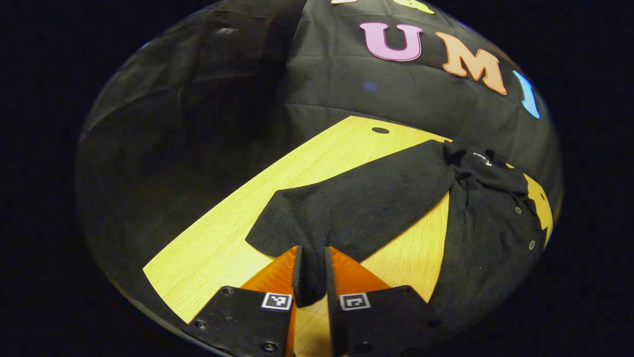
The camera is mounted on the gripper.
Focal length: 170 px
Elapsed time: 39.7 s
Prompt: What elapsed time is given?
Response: The elapsed time given is 39.7 s.

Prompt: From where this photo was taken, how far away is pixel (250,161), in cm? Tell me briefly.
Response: Depth: 66.8 cm.

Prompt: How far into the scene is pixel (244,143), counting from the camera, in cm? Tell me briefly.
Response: About 58.9 cm from the camera.

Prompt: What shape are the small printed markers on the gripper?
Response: The markers are square.

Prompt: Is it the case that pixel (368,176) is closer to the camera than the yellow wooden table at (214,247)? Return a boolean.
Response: false

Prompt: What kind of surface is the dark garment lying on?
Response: It is lying on a light yellowish wooden tabletop.

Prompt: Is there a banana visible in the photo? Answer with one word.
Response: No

